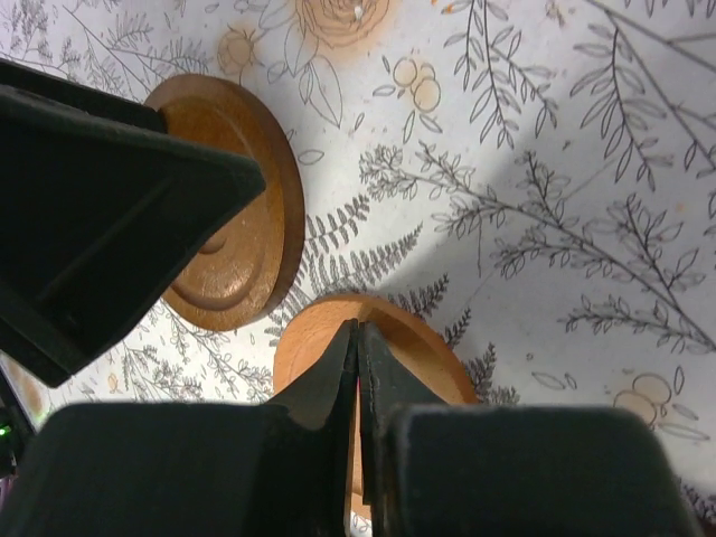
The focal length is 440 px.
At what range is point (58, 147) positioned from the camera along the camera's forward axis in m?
0.095

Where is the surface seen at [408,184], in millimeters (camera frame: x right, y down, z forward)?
(15, -29, 140)

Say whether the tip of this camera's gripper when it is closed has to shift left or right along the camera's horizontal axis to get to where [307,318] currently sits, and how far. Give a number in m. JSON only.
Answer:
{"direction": "left", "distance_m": 0.020}

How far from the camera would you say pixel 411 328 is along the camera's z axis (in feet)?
0.467

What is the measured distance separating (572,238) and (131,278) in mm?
120

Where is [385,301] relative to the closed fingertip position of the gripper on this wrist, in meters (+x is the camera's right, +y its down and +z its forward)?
(0.009, -0.009, 0.003)

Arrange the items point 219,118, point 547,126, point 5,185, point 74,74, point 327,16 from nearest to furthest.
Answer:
point 5,185, point 547,126, point 327,16, point 219,118, point 74,74

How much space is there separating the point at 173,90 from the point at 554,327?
172 mm

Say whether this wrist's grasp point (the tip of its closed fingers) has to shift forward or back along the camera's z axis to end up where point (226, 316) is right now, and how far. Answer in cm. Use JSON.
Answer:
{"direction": "forward", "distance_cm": 4.0}

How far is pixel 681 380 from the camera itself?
0.354ft

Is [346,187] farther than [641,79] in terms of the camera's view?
Yes

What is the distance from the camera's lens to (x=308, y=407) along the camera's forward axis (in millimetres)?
75

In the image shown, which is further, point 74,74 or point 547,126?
point 74,74

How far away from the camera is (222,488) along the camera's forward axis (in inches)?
1.17

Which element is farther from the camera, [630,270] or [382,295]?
[382,295]

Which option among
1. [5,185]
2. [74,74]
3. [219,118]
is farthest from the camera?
[74,74]

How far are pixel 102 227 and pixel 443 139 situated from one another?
9.6 centimetres

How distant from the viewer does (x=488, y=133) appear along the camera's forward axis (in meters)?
0.123

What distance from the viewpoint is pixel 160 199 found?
0.393 ft

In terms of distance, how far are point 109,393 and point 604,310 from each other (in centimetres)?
31.6

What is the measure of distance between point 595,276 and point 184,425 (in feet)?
0.365

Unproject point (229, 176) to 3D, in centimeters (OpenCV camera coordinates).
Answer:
(-4.1, -3.0, 13.6)

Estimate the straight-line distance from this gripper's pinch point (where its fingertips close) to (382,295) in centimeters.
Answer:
1.4

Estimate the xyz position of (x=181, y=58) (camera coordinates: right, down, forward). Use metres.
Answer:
(-0.079, -0.094, 0.190)

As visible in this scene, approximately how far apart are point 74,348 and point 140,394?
0.194 metres

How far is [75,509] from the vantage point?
29 mm

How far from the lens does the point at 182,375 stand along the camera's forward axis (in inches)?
9.54
